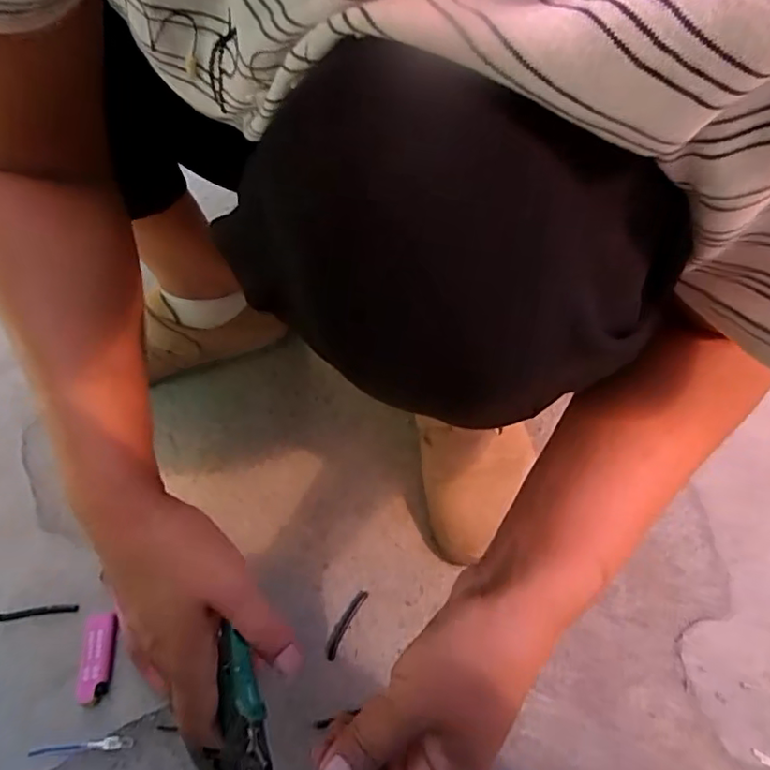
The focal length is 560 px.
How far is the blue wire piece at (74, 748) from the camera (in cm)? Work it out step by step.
Opposite edges: (28, 755), (133, 740)
Real size: about 7.6 cm
Size in pixels = sqrt((133 - 28)^2 + (755 - 740)^2) = 106 px
Distance from the camera = focal length * real size / size in pixels = 560 * 7.6 / 106 = 40.2 cm
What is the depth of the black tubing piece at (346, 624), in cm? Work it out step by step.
Opposite edges: (363, 590), (326, 658)
Real size: about 6.2 cm
Size in pixels = sqrt((363 - 326)^2 + (658 - 590)^2) = 77 px
Distance from the camera = focal length * real size / size in pixels = 560 * 6.2 / 77 = 45.1 cm
